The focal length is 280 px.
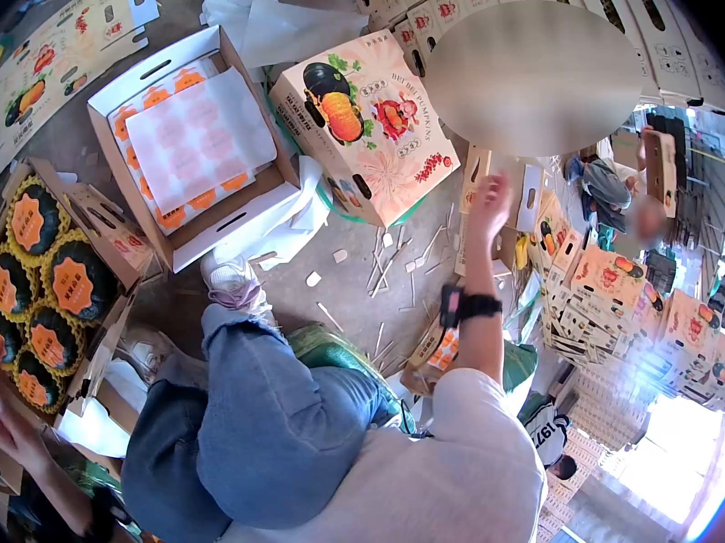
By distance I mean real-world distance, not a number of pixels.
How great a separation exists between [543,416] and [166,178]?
6.468 feet

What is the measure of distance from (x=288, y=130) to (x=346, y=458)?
517 mm

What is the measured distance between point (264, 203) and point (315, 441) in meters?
0.407

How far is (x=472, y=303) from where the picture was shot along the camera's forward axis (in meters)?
0.405

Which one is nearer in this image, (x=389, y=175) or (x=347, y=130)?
(x=347, y=130)

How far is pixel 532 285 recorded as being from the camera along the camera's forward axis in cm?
102.9

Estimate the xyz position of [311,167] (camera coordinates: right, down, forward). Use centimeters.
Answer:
(-8.9, -18.5, 46.4)

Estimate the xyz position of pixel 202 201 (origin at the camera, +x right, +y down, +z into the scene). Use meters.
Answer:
(-0.287, -0.129, 0.433)

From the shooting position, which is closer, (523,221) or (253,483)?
(253,483)

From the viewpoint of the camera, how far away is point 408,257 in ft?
2.337

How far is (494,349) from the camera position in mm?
359

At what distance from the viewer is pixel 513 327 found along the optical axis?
111.7 centimetres

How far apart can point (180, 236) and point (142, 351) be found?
253 mm

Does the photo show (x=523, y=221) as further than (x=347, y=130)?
Yes

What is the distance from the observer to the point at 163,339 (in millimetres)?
459

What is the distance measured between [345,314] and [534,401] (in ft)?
5.190

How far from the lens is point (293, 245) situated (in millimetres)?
548

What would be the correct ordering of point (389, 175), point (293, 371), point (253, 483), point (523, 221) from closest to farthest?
1. point (253, 483)
2. point (293, 371)
3. point (389, 175)
4. point (523, 221)

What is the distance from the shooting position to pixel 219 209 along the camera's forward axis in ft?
1.536

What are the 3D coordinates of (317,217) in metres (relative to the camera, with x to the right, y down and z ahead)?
(-0.089, -0.107, 0.538)

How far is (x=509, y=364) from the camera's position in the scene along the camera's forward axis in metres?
0.819

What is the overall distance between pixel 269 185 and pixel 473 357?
0.464 metres

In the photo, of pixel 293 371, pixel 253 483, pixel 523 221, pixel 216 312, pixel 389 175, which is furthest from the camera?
pixel 523 221
